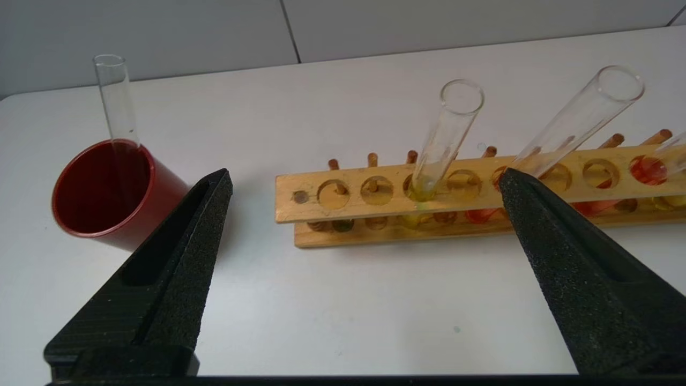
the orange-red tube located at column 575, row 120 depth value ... 16 centimeters.
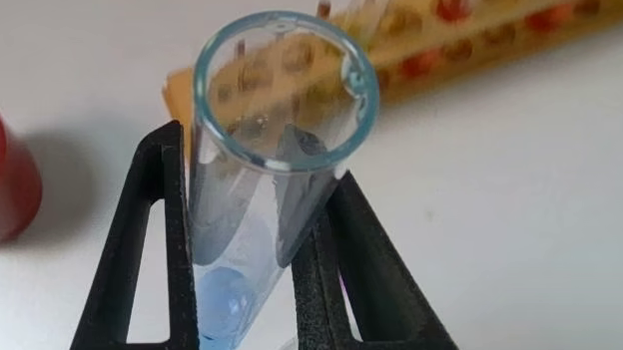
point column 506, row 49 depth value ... 46 centimeters.
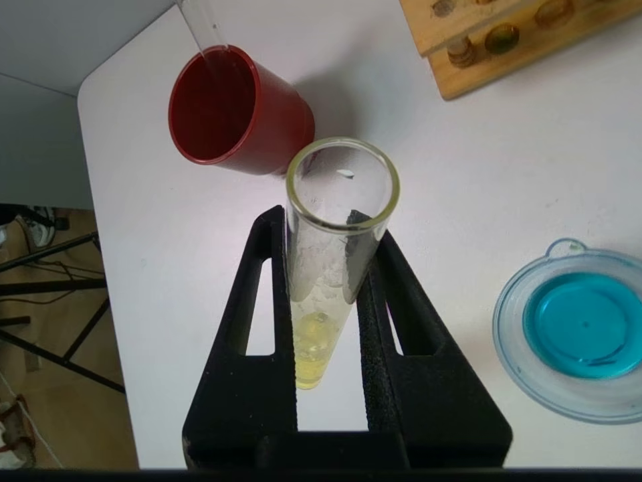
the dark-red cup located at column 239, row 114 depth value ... 36 centimeters.
